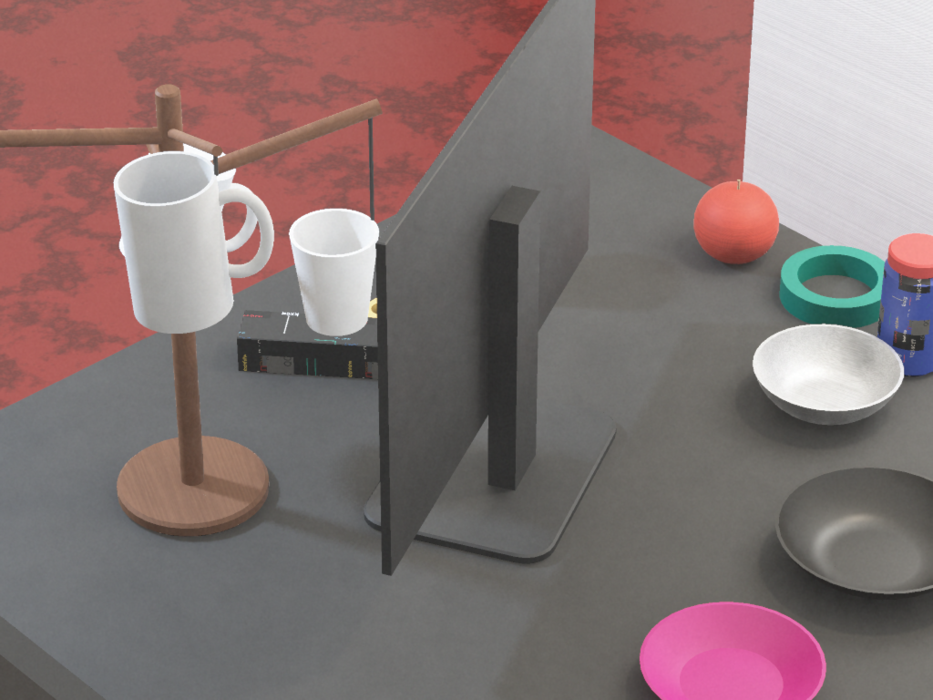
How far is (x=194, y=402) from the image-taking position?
249.0cm

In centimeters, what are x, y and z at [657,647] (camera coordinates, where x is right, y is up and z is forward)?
(15.2, -23.7, 235.8)

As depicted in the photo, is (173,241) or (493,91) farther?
(493,91)

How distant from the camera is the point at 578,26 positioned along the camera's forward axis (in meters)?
2.538

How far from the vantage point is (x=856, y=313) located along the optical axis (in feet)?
9.023

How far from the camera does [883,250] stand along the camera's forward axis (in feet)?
10.555

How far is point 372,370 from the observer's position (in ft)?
8.810

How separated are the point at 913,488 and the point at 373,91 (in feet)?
7.280

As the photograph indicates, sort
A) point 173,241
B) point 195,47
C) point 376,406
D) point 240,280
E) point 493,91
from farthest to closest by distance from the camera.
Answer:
point 195,47 → point 240,280 → point 376,406 → point 493,91 → point 173,241

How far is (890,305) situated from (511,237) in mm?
437

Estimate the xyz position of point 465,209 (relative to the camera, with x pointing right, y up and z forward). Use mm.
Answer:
(-1, 111, 2327)

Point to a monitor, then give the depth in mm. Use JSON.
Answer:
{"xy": [488, 313], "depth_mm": 2450}

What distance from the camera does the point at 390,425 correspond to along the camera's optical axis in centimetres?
225.3

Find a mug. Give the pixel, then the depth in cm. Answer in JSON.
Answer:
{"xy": [181, 241], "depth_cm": 216.5}

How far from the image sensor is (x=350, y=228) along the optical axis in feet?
8.099

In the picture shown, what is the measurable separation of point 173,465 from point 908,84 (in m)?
0.965

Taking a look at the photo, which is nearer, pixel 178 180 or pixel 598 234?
pixel 178 180

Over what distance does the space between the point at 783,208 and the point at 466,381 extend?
97.1 cm

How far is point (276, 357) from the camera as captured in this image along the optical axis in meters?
2.688
